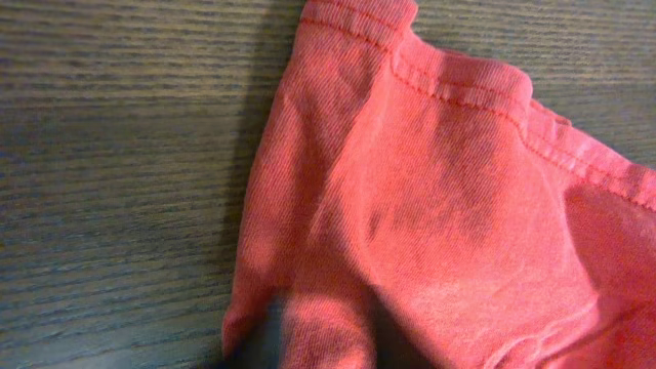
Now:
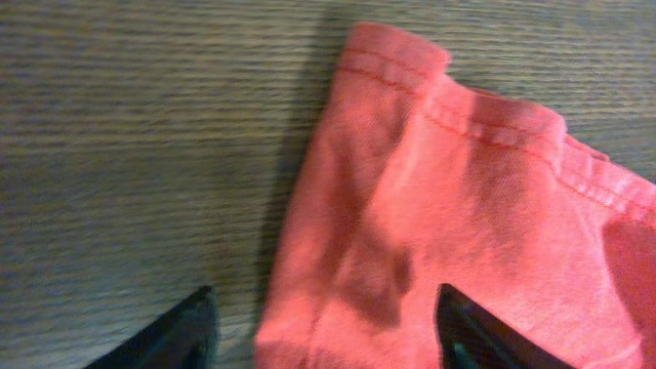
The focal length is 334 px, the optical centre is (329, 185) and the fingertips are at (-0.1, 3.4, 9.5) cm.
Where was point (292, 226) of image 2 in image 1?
[257, 190]
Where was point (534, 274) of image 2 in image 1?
[501, 236]
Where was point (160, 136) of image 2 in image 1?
[103, 92]
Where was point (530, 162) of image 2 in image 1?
[498, 123]
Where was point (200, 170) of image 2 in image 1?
[151, 131]
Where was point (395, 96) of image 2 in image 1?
[360, 49]
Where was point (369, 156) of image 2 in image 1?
[334, 113]
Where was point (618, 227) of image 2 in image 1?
[579, 190]
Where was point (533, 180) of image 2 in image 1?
[501, 142]
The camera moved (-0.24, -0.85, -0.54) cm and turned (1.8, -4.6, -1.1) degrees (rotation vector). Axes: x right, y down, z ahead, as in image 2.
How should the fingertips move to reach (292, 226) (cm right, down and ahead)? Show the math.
Same point in image 1: (257, 190)
Lens distortion: small
With the camera's turn undone = (257, 190) rotated by (-1.8, 4.6, 1.1) degrees = (284, 199)
Disparity in y = 199 - 226 = -27 px
Pixels from centre = 199 - 185 = 14 px
Depth = (focal length * move down - pixels from centre * move ahead) / disparity = (334 * (-0.85) - 14 * (-0.54)) / (-27) = (-283.9 - (-7.56)) / (-27) = -276.34 / (-27) = 10.2 cm
Right of the camera = (x - centre x) * depth / focal length = (292 - 329) * 10.2 / 334 = -1.1 cm
Down from the camera = (y - centre y) * depth / focal length = (226 - 185) * 10.2 / 334 = 1.3 cm
Offset = (right, down, depth) - fingertips = (-1.1, 1.3, 10.2) - (-0.1, 3.4, 9.5) = (-1.0, -2.1, 0.7) cm
Between the fingers? no
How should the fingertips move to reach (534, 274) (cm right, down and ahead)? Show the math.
Same point in image 1: (501, 236)
Lens distortion: small
With the camera's turn undone = (501, 236) rotated by (-1.8, 4.6, 1.1) degrees = (536, 253)
Disparity in y = 253 - 274 = -21 px
Pixels from centre = 253 - 185 = 68 px
Depth = (focal length * move down - pixels from centre * move ahead) / disparity = (334 * (-0.85) - 68 * (-0.54)) / (-21) = (-283.9 - (-36.72)) / (-21) = -247.18 / (-21) = 11.8 cm
Right of the camera = (x - centre x) * depth / focal length = (534 - 329) * 11.8 / 334 = 7.2 cm
Down from the camera = (y - centre y) * depth / focal length = (274 - 185) * 11.8 / 334 = 3.1 cm
Offset = (right, down, depth) - fingertips = (7.2, 3.1, 11.8) - (-0.1, 3.4, 9.5) = (7.3, -0.3, 2.3) cm
Between the fingers? no
